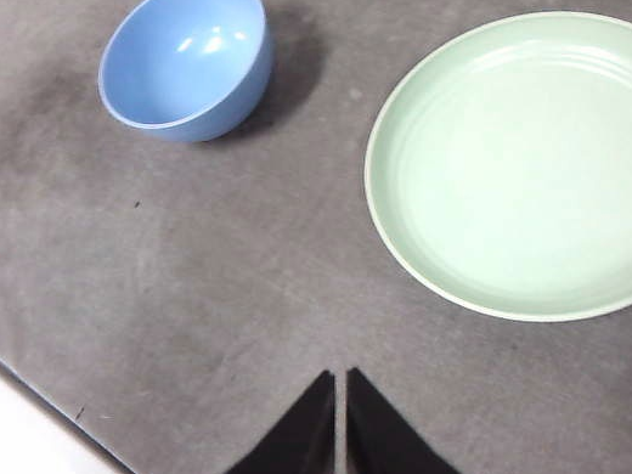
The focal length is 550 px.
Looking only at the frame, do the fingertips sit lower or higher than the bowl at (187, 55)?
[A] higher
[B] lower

[B]

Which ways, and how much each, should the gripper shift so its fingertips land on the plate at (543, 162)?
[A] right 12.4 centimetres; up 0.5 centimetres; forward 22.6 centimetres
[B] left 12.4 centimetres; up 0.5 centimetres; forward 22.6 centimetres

[A]

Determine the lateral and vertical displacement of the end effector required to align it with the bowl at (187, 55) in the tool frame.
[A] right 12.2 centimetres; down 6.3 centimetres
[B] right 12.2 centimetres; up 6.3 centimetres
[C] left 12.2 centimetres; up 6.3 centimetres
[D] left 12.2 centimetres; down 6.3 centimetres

[C]

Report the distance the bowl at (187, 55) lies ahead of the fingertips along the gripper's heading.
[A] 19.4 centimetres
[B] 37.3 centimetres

[B]

